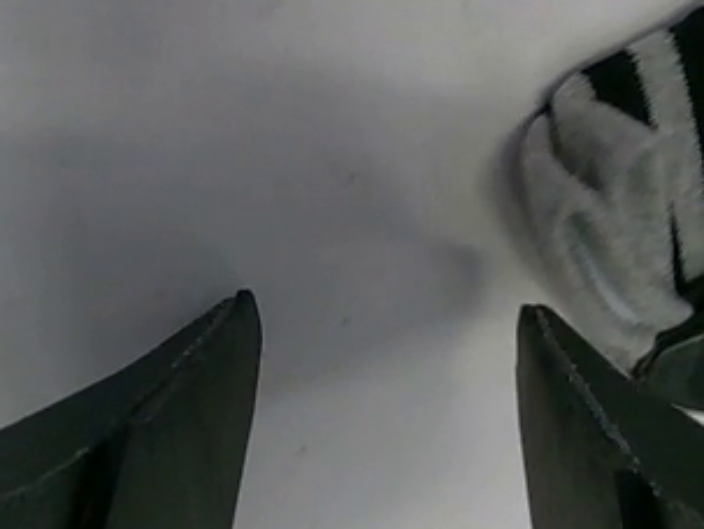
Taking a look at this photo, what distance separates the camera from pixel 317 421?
0.566 feet

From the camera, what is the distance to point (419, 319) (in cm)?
17.1

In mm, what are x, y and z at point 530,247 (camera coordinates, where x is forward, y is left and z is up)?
(175, -35, 3)

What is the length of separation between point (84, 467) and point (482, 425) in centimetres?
12.3

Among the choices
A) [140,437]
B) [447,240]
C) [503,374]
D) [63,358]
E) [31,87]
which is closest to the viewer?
[140,437]

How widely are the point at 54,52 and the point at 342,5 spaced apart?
0.042 meters

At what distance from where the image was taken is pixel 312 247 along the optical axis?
0.504 feet

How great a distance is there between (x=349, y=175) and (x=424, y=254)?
23 mm

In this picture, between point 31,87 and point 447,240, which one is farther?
point 447,240

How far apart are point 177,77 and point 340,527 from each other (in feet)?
0.334

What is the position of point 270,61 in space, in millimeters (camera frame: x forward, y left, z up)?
(135, 12, 30)

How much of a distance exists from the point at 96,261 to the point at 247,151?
0.091 ft

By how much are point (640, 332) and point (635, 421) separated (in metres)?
0.092

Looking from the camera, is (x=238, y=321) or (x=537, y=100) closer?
(x=238, y=321)

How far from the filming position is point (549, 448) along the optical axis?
113mm

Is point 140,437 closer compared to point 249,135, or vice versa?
point 140,437

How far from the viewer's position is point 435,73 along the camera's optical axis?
0.486 ft

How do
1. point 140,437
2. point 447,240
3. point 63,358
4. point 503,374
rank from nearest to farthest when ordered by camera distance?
point 140,437
point 63,358
point 447,240
point 503,374

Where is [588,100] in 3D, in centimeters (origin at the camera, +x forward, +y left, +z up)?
(16.2, -4.3, 3.0)

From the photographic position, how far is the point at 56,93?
125 mm

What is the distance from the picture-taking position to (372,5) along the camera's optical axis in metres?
0.138

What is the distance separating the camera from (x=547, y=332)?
12.4 cm

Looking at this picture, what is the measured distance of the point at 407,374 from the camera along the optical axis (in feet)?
0.581
